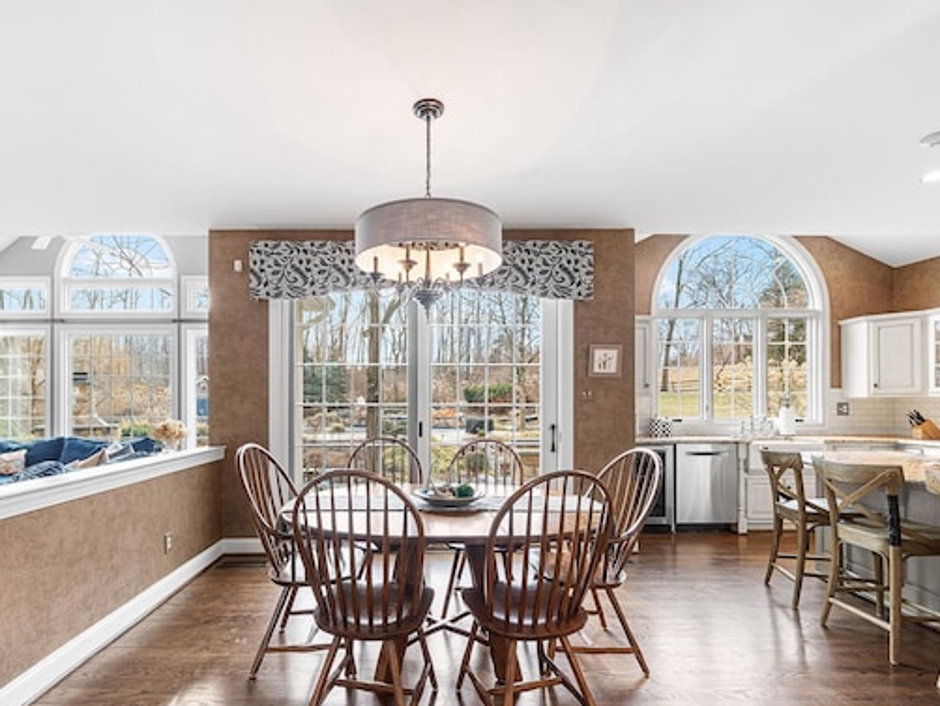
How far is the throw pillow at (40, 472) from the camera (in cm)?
371.3
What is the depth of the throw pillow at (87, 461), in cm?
425.2
